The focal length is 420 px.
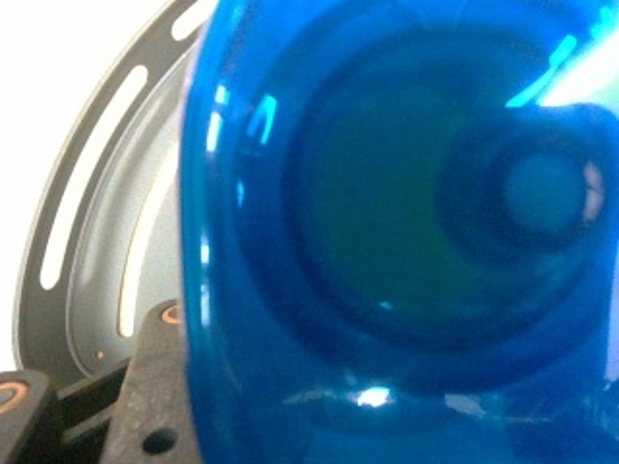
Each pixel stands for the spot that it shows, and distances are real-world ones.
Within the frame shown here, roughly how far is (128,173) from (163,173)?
0.71 inches

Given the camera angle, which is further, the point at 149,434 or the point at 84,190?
the point at 84,190

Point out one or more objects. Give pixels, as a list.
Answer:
- blue see-through container (443, 240)

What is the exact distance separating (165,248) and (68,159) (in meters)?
0.060

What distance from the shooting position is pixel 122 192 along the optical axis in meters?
0.216

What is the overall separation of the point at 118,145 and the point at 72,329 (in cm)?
9.6

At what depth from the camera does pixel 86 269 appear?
0.213 meters

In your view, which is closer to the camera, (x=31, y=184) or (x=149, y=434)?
(x=149, y=434)

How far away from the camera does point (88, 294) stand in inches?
8.37

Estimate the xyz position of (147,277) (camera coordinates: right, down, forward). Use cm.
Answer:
(-8.3, 2.3, 21.4)

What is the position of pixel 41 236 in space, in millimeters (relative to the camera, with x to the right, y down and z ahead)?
(-119, 2, 184)

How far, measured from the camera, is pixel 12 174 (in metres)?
0.220

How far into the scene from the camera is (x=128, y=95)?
0.675ft

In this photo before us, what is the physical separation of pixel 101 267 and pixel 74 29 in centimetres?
13.0

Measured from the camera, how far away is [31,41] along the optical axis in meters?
0.225

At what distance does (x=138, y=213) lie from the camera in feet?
0.708

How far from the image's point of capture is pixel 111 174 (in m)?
0.216

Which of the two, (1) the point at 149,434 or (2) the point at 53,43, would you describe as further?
(2) the point at 53,43
